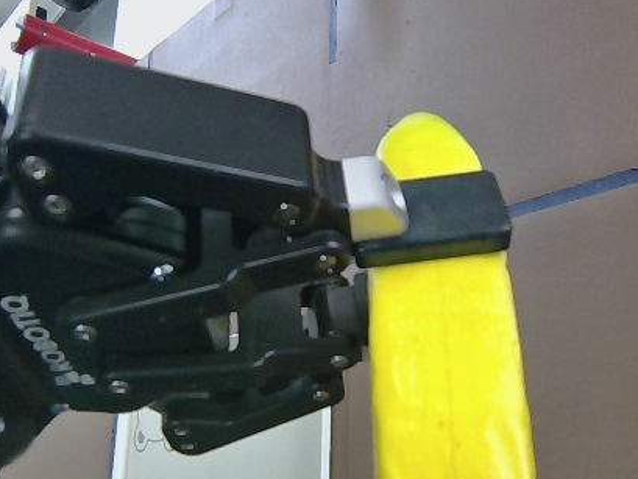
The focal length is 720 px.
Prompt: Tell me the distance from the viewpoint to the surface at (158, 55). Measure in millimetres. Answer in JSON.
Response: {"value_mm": 1045}

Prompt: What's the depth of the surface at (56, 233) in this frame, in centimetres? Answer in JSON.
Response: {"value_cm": 17.7}

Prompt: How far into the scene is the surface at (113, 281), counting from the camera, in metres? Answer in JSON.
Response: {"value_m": 0.186}

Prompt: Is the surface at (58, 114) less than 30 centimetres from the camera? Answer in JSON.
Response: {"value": true}

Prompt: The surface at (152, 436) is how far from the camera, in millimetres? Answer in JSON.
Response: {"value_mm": 821}

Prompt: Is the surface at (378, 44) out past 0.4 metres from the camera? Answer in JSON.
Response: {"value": true}

